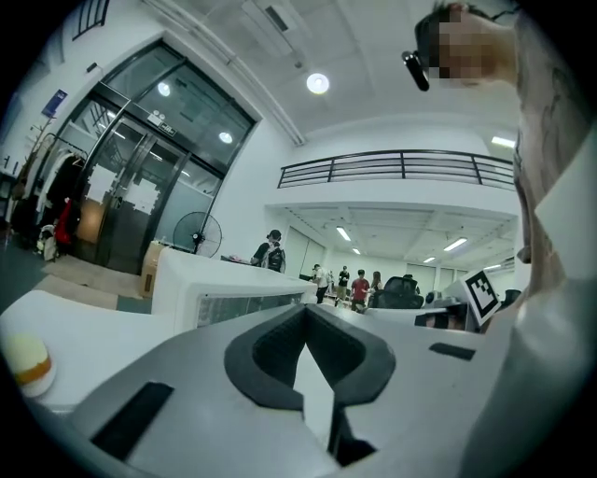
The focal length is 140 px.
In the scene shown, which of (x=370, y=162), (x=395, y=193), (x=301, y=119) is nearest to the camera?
(x=395, y=193)

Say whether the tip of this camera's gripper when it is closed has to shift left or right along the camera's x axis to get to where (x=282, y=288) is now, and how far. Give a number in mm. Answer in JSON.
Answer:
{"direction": "left", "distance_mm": 53}

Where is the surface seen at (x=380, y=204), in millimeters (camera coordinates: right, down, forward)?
(1380, -557, 2259)

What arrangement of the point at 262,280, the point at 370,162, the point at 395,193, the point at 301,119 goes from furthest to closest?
the point at 301,119, the point at 370,162, the point at 395,193, the point at 262,280

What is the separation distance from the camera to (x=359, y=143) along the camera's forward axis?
285.6cm

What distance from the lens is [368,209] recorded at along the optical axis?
284.7cm

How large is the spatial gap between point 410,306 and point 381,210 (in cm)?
220.1

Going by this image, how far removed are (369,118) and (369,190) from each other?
2.343 m

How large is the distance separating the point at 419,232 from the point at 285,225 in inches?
143.51

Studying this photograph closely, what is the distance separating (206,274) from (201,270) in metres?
0.028

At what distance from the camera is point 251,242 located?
3.242 metres

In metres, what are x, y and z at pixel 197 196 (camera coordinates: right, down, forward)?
(-2.087, -0.803, 2.384)

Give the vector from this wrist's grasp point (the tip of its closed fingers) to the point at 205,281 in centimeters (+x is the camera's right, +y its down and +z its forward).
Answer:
(-13.8, 0.8, 5.5)

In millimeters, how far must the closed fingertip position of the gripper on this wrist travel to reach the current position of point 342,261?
5855

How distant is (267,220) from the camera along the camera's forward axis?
11.756 feet

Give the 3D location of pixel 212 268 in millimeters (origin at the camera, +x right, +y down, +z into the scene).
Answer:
(-188, 67, 264)

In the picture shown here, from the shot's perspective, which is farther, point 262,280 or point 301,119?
point 301,119

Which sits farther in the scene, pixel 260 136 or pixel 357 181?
pixel 260 136

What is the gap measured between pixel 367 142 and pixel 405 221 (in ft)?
6.657

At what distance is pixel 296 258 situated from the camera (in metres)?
4.812

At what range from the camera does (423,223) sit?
2.544m

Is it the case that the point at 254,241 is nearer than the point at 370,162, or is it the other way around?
the point at 370,162

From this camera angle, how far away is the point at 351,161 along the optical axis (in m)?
2.820

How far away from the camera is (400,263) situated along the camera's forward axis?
15.645 feet

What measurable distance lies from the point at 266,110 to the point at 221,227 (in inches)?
131.33

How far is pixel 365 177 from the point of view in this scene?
8.449 feet

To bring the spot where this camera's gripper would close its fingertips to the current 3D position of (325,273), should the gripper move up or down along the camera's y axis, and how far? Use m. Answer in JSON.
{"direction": "down", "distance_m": 1.015}
